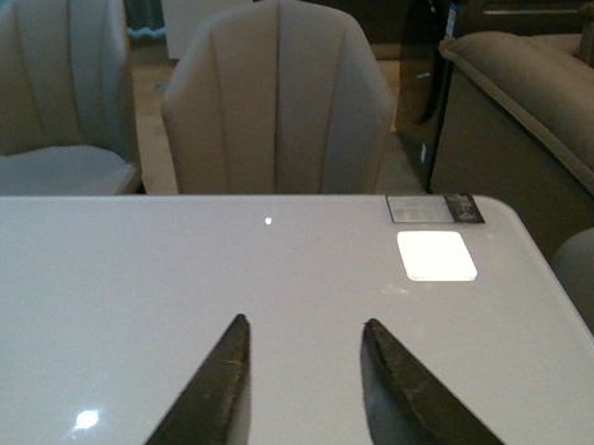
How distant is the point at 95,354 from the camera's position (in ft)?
1.782

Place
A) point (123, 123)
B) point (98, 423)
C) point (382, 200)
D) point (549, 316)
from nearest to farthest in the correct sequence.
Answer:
point (98, 423), point (549, 316), point (382, 200), point (123, 123)

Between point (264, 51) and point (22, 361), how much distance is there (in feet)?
2.399

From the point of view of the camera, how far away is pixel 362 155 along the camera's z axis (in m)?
1.031

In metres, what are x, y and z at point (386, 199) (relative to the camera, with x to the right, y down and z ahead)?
(0.144, -0.037, 0.835)

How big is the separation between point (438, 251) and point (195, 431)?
0.689 metres

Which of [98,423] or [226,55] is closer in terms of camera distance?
[98,423]

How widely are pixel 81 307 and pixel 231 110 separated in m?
0.558

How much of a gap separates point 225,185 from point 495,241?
576 mm

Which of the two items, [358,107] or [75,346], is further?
[358,107]

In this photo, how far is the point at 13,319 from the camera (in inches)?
22.92

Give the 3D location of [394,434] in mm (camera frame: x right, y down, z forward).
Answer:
(15, 33, 82)

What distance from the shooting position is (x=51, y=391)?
0.501 meters

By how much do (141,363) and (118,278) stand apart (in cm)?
15.8

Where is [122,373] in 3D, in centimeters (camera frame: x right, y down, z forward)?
(-18.2, 15.8, 52.3)

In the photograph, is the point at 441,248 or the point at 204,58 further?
the point at 204,58

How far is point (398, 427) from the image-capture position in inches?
3.13

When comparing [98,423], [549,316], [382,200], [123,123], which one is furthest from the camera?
[123,123]

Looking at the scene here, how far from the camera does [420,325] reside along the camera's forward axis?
2.002ft

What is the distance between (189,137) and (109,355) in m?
0.557

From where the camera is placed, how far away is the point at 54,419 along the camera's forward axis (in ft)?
1.560

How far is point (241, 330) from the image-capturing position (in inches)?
3.62

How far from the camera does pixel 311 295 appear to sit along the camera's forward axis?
647mm
